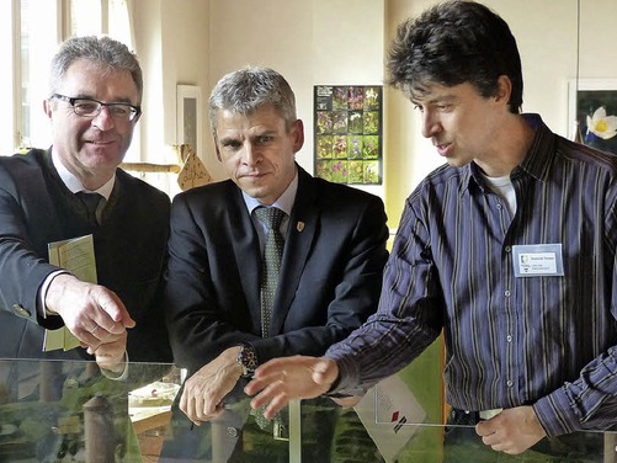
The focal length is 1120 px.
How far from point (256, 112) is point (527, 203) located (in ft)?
2.04

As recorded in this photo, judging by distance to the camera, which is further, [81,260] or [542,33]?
[542,33]

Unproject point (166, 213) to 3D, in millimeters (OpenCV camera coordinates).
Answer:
(-321, -40, 2534)

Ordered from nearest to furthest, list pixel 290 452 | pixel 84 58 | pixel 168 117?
1. pixel 290 452
2. pixel 84 58
3. pixel 168 117

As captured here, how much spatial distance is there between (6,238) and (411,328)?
87 centimetres

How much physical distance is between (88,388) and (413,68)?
2.65ft

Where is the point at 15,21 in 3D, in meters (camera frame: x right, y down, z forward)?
(-1.55, -1.11, 5.91)

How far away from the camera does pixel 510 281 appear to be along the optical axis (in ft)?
6.72

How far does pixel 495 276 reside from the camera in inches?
81.3

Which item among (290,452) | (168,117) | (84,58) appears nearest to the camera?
(290,452)

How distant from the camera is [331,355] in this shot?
2068 millimetres

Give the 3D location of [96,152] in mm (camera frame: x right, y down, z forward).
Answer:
(-451, -169, 2385)

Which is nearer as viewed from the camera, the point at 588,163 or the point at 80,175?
the point at 588,163

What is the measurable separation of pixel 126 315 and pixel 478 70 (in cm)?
78

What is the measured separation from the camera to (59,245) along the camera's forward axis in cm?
239

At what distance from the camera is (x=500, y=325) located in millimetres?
2060

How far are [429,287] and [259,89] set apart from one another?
22.2 inches

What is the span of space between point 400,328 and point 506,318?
8.3 inches

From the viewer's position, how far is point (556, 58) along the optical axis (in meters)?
9.01

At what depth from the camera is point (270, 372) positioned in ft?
6.25

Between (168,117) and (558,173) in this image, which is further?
(168,117)

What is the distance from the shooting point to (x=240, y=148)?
7.75 feet

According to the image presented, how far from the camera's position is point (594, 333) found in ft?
6.57
